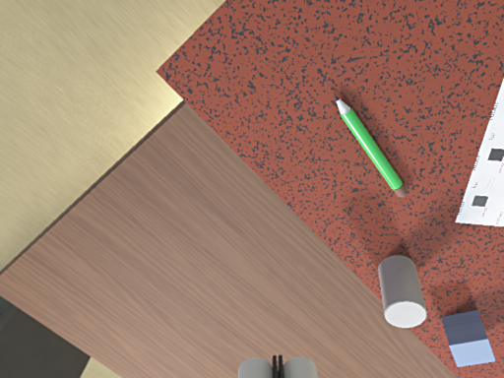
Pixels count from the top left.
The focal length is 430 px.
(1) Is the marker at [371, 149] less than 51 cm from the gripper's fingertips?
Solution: Yep
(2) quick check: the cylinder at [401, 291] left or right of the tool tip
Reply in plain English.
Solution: To grasp the cylinder at [401, 291], the jaws have to slide right.
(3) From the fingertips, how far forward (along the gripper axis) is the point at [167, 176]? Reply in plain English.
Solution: For the fingertips to be even with the point at [167, 176], the arm must advance 318 mm.
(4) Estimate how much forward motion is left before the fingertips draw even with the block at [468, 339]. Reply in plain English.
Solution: The gripper's remaining advance to be level with the block at [468, 339] is 248 mm.
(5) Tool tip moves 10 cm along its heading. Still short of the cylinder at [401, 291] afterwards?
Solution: Yep
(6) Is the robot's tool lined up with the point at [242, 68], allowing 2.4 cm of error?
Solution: Nope
